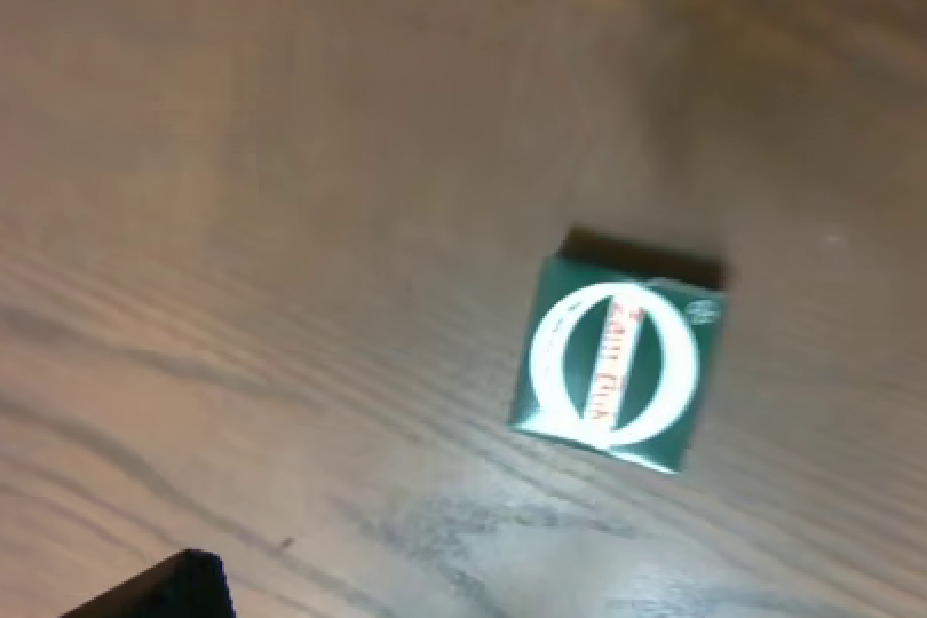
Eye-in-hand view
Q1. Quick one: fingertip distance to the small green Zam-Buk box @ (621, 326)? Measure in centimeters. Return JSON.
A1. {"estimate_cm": 16.2}

